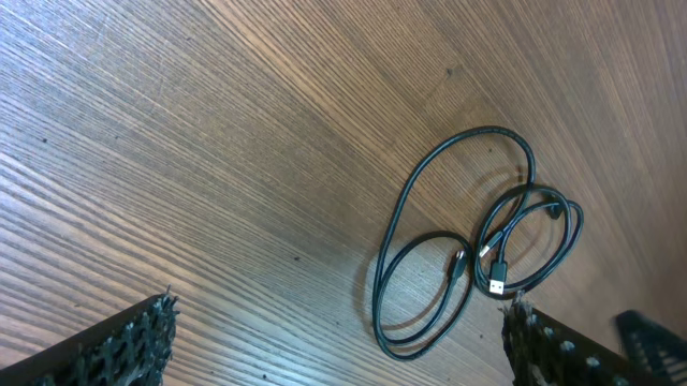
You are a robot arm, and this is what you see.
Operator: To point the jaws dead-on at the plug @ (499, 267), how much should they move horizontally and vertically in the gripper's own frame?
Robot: right: 15.5 centimeters, then down: 14.5 centimeters
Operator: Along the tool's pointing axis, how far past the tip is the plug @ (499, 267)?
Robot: 20.7 centimeters
